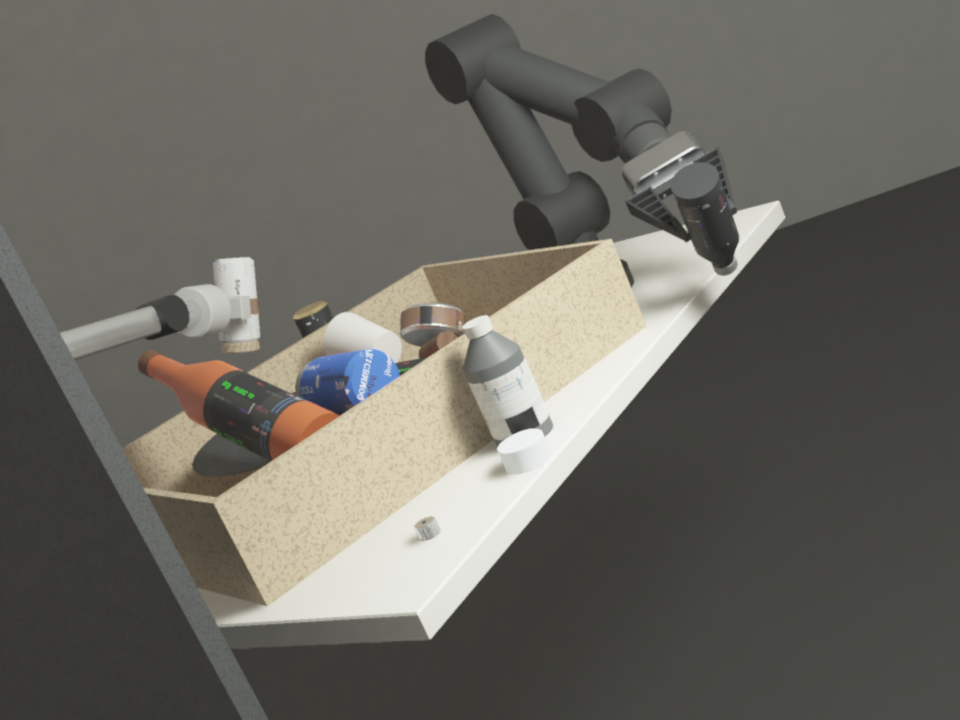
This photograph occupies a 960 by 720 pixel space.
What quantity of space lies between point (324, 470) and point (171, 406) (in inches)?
164.85

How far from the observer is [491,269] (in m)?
1.77

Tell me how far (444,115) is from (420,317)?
3177 millimetres

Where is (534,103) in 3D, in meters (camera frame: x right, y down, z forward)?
(0.072, -0.339, 1.730)

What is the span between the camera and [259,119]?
15.942ft

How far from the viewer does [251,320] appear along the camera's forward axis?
78.19 inches

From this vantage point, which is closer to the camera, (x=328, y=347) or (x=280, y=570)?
(x=280, y=570)

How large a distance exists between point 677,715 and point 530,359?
98.9 cm

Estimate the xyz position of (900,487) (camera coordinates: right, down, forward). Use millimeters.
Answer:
(847, 257, 2634)

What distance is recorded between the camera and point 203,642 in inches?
37.09

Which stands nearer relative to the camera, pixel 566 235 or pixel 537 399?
pixel 537 399

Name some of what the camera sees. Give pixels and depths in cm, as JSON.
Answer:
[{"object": "bottle", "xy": [238, 404], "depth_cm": 141.4}]

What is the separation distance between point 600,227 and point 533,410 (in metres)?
0.47

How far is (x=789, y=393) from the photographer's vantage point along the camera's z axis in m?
3.29

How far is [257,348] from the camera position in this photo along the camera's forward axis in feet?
6.57

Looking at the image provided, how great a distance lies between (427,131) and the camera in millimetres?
4763

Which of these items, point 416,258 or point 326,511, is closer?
point 326,511

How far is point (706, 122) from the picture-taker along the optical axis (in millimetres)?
4575
